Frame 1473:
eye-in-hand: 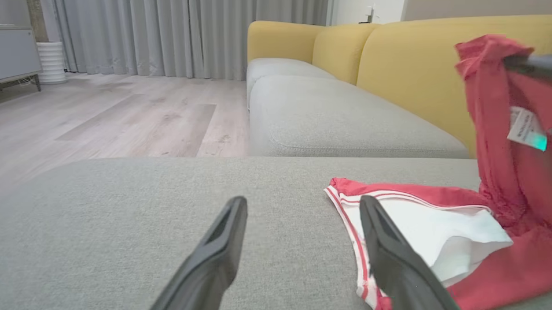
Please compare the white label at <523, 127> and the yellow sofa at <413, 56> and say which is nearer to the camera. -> white label
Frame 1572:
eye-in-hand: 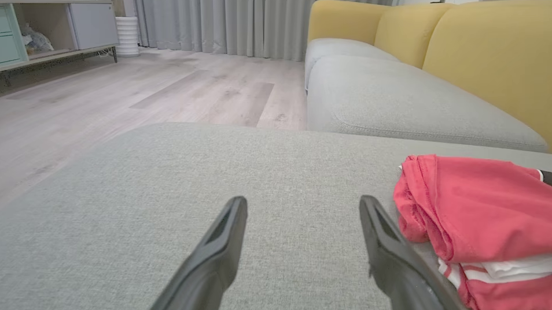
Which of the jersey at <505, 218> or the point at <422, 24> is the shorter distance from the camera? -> jersey at <505, 218>
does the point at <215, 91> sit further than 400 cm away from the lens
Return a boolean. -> False
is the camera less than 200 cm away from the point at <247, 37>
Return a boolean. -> False
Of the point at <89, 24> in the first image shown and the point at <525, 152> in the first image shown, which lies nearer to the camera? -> point at <525, 152> in the first image shown
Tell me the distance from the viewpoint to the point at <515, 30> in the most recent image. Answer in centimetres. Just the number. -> 84.8
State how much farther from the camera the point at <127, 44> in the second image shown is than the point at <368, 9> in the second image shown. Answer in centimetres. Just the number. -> 42.2
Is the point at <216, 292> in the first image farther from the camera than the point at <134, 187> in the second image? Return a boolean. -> False
